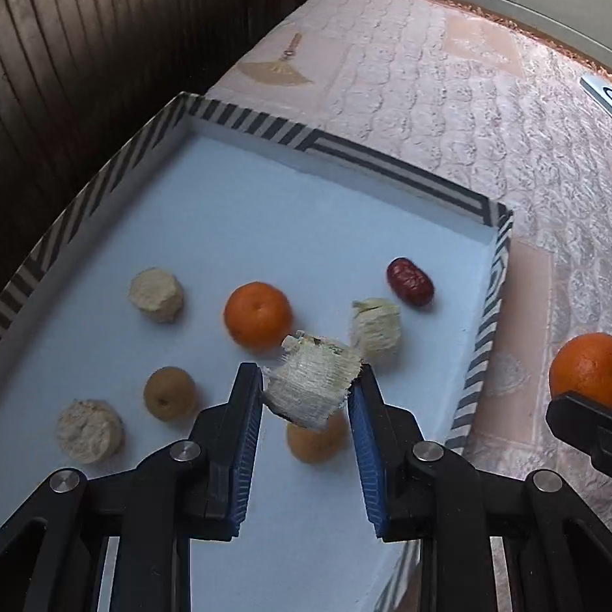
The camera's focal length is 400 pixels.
Question: How wide does the hand have to open to take the orange near 259,316, in inches? Number only.
Answer: 1.2

Question: ok so the white tray and the orange near 259,316, which one is further away from the camera in this shot
Answer: white tray

